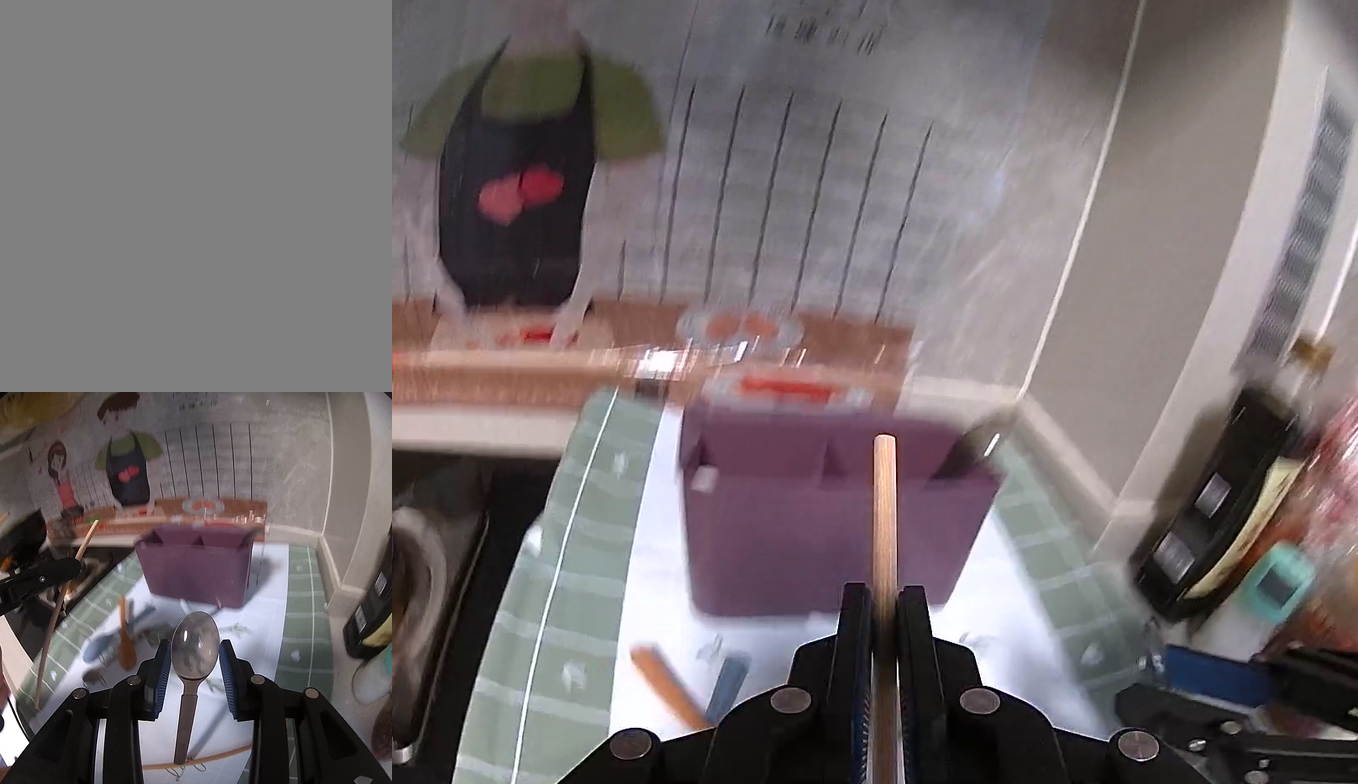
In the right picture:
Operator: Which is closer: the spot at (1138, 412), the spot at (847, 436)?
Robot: The spot at (847, 436)
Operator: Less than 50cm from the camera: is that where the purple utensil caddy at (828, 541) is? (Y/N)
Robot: Y
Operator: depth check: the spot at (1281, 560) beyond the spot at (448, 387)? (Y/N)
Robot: N
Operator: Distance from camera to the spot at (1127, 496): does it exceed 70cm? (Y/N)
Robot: N
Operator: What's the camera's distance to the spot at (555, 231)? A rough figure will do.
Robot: Approx. 38cm
